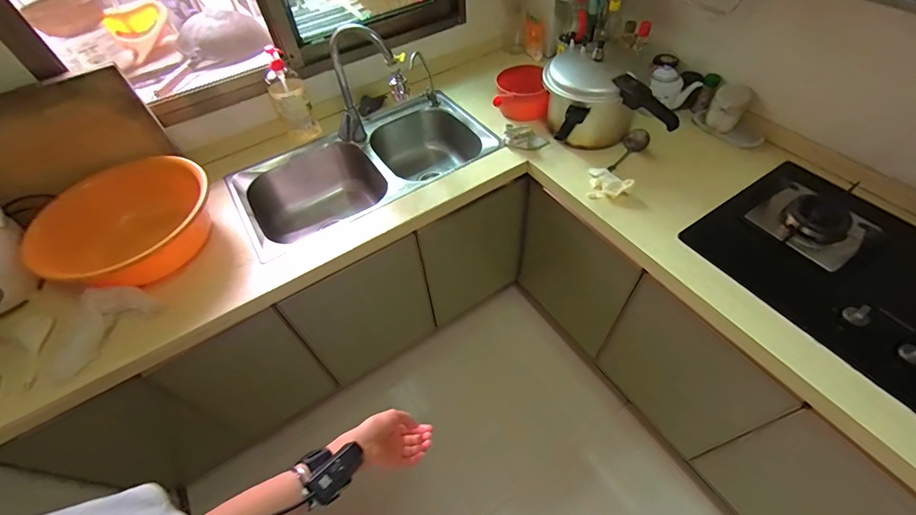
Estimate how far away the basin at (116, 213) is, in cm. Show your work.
Opposite edges: (20, 256), (206, 203)
Real size ~ 45.0 cm
Apparent size = sqrt((206 - 20)**2 + (256 - 203)**2) = 193 px
Focal length ~ 400 px
Depth = focal length * real size / apparent size = 400 * 45.0 / 193 = 93.3 cm
